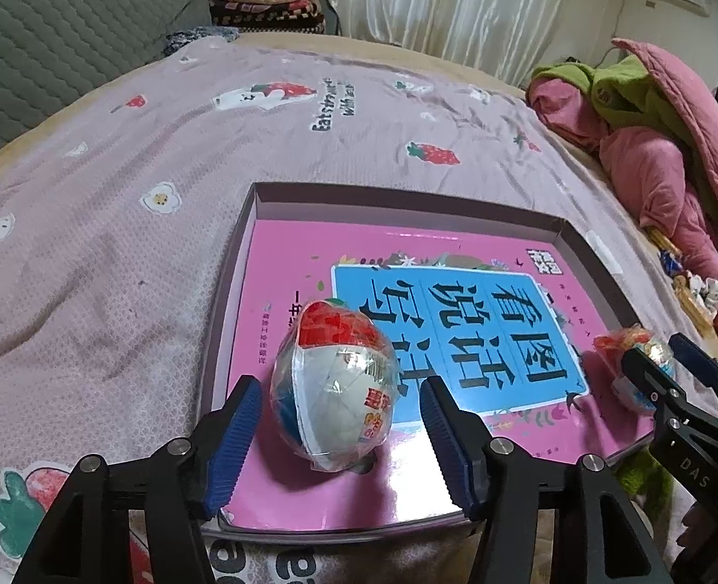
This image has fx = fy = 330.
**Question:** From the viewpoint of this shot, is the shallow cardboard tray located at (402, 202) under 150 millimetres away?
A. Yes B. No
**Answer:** B

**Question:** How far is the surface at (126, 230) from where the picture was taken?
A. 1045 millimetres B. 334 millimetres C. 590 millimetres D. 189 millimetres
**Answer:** D

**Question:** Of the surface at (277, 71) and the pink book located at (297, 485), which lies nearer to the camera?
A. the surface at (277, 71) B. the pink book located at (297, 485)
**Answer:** B

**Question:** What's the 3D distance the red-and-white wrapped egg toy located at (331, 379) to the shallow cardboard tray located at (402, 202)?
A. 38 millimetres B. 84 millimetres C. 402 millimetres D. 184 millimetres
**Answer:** D

